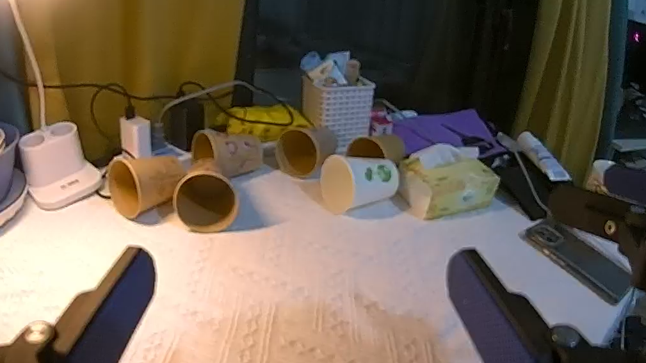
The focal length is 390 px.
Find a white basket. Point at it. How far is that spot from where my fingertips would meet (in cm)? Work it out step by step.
Where the fingertips would meet: at (298, 249), depth ≈ 13.1 cm
White basket: at (338, 107), depth ≈ 62.9 cm
Ahead = object depth − fingertip depth = 62.9 − 13.1 = 49.8 cm
Right of the fingertips ≈ 6.4 cm
Down from the fingertips ≈ -9.9 cm
Distance = √(ahead² + right² + down²) = √(49.8² + 6.4² + (-9.9)²) = 51.2 cm
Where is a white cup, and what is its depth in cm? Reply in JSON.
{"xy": [352, 182], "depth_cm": 46.0}
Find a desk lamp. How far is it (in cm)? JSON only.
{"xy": [57, 171], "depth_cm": 45.8}
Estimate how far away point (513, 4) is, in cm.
101.0
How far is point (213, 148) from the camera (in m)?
0.51
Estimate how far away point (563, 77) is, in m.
0.95
